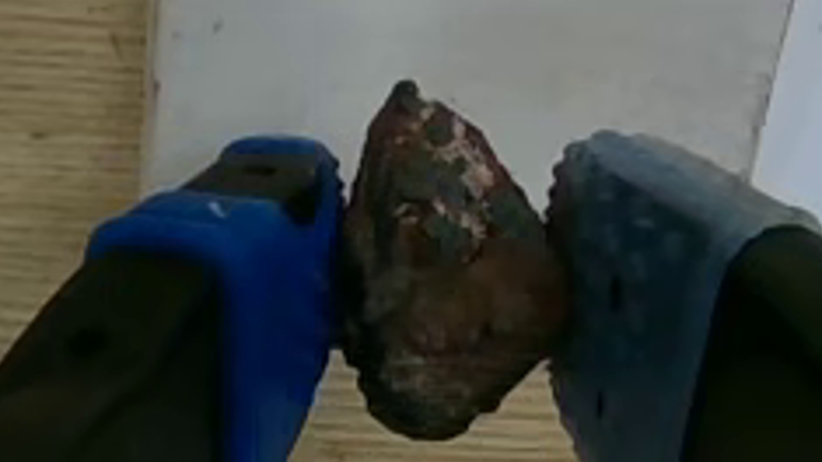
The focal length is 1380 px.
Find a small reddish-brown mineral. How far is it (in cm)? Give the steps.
Position in the image: (449, 278)
Opposite edges: (358, 177), (508, 388)
Size in the image = √((508 - 358)² + (388 - 177)²) = 259 px
True size ≈ 2.5 cm
Distance from the camera = focal length × true size / size in the image = 1380 × 2.5 / 259 = 13.3 cm
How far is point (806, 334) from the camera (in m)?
0.100
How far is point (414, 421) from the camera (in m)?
0.133
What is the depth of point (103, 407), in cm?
9.2
